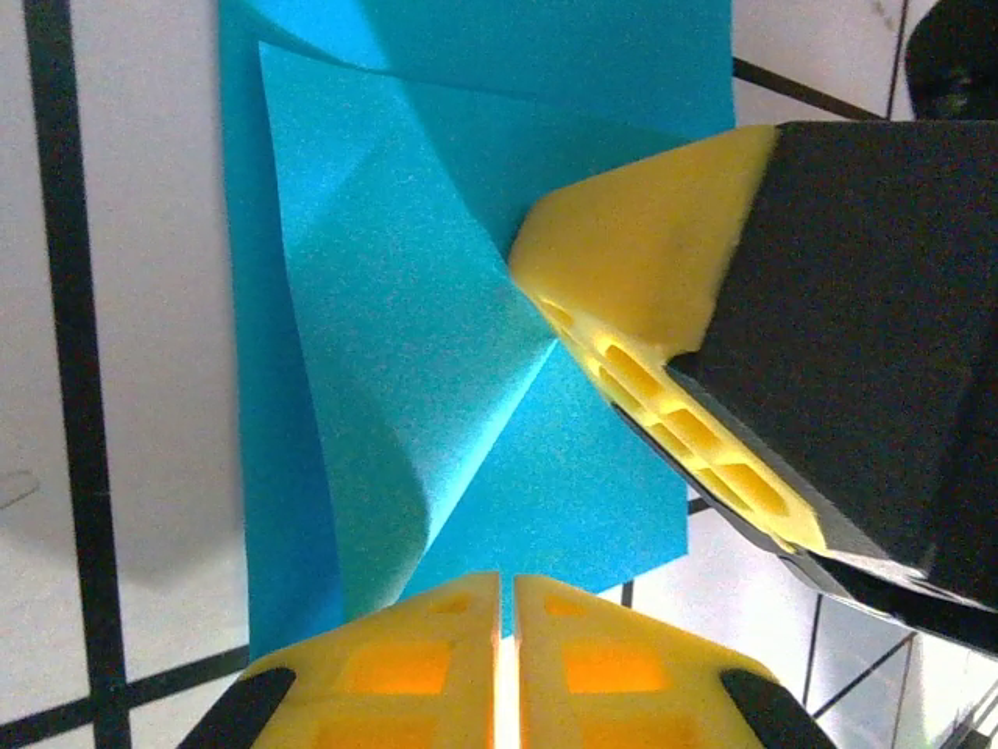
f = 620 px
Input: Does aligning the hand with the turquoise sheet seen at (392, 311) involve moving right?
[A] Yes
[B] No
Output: [B]
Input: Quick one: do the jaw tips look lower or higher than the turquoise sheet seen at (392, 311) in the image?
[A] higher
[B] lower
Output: [B]
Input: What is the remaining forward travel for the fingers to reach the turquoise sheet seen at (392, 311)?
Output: 1.6 centimeters
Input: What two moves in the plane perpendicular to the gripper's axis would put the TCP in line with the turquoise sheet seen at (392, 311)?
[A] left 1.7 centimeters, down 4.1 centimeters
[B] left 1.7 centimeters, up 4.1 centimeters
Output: [B]
